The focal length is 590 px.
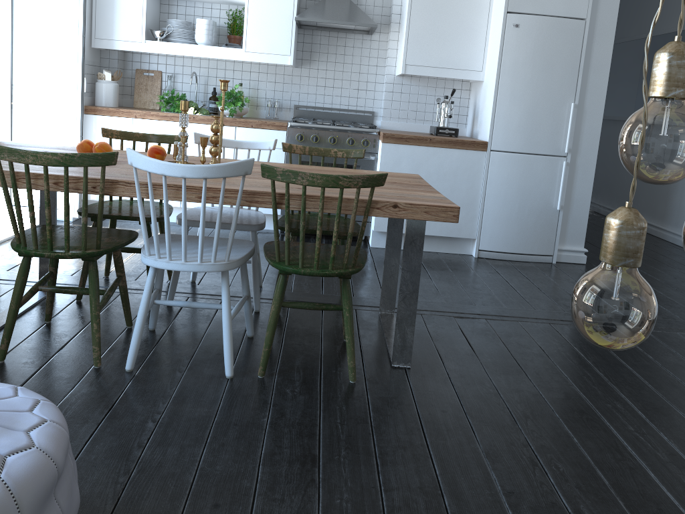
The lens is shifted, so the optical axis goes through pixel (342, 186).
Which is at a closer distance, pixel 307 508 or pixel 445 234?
pixel 307 508

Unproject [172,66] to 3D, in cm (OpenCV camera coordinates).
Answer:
(-144, -102, 502)

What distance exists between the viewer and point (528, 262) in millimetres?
4441

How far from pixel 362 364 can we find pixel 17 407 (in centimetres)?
149

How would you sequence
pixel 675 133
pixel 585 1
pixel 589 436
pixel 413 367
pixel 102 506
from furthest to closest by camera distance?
pixel 585 1 > pixel 413 367 > pixel 589 436 > pixel 102 506 > pixel 675 133

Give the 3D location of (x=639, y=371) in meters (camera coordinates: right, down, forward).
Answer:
(1.32, 0.82, 2.62)

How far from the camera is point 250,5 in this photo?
4.60m

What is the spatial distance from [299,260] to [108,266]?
155 cm

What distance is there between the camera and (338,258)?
7.87 ft

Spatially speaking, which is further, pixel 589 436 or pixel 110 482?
pixel 589 436

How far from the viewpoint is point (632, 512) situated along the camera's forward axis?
166cm

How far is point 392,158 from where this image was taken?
434 centimetres

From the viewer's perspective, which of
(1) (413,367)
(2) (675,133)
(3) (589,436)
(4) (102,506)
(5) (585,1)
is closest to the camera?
(2) (675,133)

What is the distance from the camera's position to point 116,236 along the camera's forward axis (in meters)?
2.44

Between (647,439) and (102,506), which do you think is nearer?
(102,506)

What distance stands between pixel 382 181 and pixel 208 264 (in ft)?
2.32

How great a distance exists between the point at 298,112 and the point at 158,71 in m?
1.23

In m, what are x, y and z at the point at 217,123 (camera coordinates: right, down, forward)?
(-0.58, -0.29, 2.73)

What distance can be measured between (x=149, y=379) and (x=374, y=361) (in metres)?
0.91

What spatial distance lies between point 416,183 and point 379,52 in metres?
2.45

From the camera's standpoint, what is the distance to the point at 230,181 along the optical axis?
2.38 m

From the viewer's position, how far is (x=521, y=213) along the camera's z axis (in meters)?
4.40

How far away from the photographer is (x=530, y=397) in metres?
2.29
